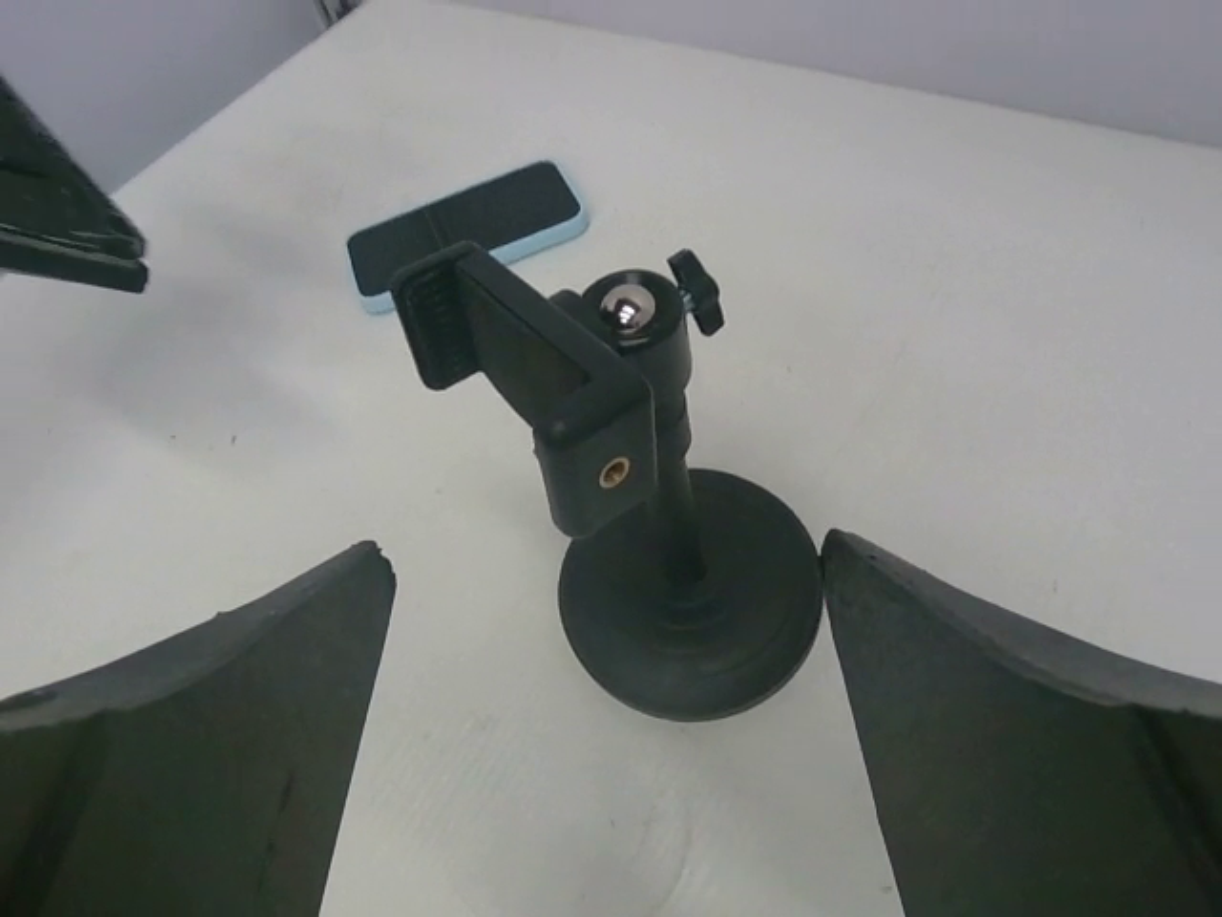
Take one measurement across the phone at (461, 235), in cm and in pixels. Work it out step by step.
True size ≈ 14.6 cm
Edge pixels: (356, 278), (574, 191)
Apparent size = √((574 - 356)² + (278 - 191)²) = 235 px
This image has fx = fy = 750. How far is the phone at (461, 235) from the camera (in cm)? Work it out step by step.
Distance from the camera = focal length × true size / apparent size = 750 × 14.6 / 235 = 46.6 cm
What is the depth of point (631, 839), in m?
0.276
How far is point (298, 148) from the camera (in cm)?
57.4
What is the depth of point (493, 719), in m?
0.309
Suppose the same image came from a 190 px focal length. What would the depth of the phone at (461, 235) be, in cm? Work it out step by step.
Distance from the camera = focal length × true size / apparent size = 190 × 14.6 / 235 = 11.8 cm
